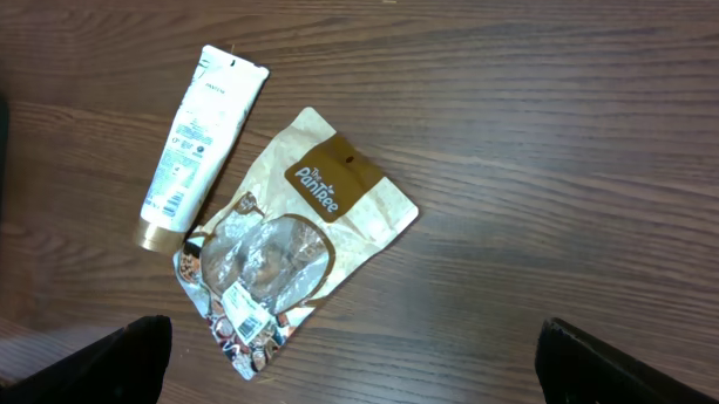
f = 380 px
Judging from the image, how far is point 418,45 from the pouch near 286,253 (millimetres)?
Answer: My estimate is 227 mm.
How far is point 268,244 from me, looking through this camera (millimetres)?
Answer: I'd estimate 350 mm.
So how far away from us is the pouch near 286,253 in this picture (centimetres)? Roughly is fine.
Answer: That's 35 cm.
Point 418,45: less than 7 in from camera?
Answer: no
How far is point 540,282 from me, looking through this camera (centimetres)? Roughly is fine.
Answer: Depth: 32 cm.
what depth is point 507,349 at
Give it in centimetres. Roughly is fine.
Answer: 32 cm.
